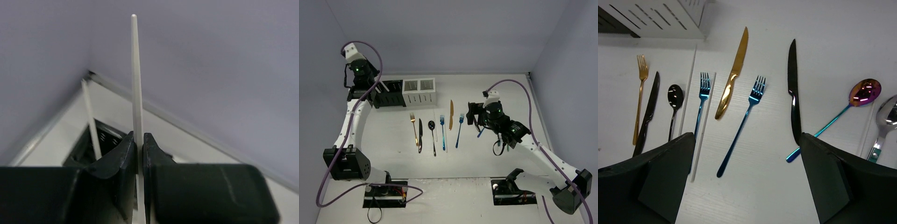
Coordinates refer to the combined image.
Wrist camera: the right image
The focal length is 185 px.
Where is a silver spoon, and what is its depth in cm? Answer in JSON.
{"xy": [885, 117], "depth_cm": 29.9}
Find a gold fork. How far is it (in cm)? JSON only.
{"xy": [639, 97], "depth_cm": 42.9}
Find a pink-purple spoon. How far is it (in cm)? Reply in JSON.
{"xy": [864, 92], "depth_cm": 30.9}
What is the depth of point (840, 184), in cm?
8.2
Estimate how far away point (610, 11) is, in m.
0.38
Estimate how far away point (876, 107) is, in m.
0.32
